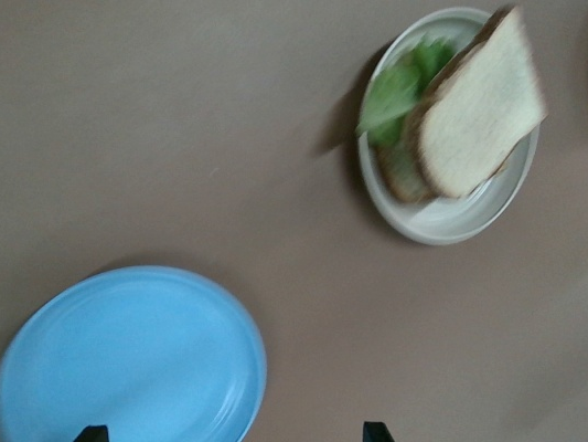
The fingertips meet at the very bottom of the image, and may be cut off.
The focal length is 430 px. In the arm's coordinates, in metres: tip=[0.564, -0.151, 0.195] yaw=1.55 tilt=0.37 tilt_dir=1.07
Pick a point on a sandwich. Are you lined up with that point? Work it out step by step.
Sandwich: at (473, 109)
Going straight down, the gripper lands at: (174, 292)
Gap right in the picture ≈ 0.241 m
Gap up in the picture ≈ 0.136 m
Picture right, in the arm's axes = (cos(yaw), sin(yaw)) = (cos(1.55), sin(1.55)) = (0.021, 1.000)
Picture up, in the arm's axes = (-sin(yaw), cos(yaw)) = (-1.000, 0.021)
Move = gap right × picture right + gap up × picture up = 0.241 × (0.021, 1.000) + 0.136 × (-1.000, 0.021) = (-0.131, 0.244) m
New position = tip + move = (0.564, -0.151) + (-0.131, 0.244) = (0.433, 0.093) m
Distance to move = √((-0.131)² + 0.244²) = 0.277 m
Lined up (within 0.02 m)? 0.277 ≥ 0.02, so no
